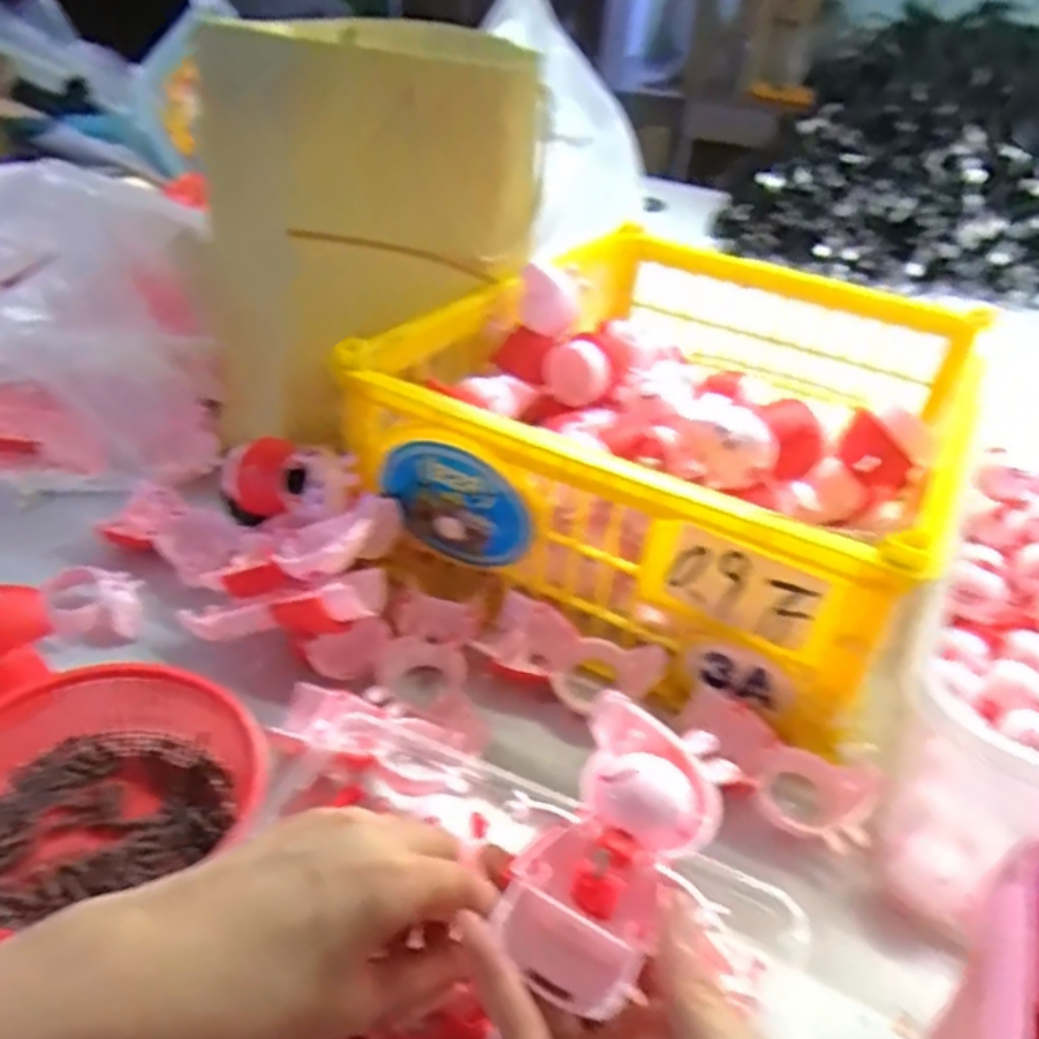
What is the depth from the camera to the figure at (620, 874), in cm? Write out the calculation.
Edge pixels: (673, 731), (539, 994)
Real span across the view ≈ 10.2 cm
Apparent span = √((673 - 539)² + (994 - 731)²) = 295 px
Focal length ≈ 850 px
Depth = focal length · real span / apparent span = 850 · 10.2 / 295 = 29.4 cm
